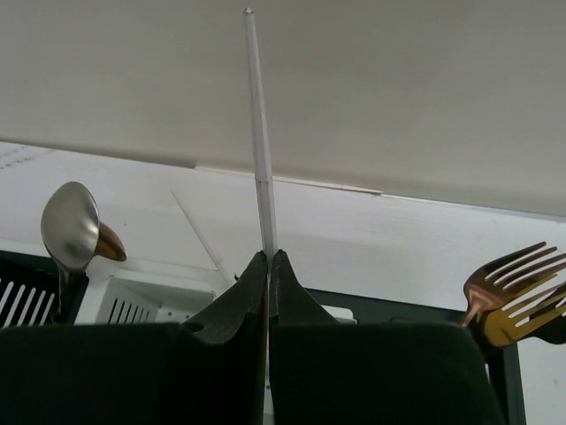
i need the depth for the point at (537, 318) -> 20cm
What's the distance between the point at (481, 179) and the point at (496, 33)? -> 19cm
The point at (336, 358) — depth? -> 3cm
